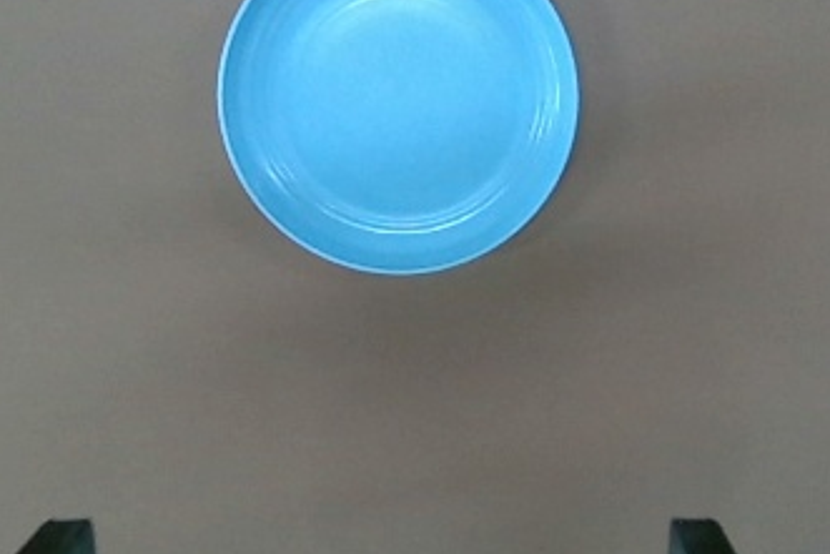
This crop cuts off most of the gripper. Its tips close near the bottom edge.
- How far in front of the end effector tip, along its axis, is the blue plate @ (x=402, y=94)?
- around 390 millimeters
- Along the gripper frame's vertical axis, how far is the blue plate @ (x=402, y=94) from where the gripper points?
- 73 millimeters up
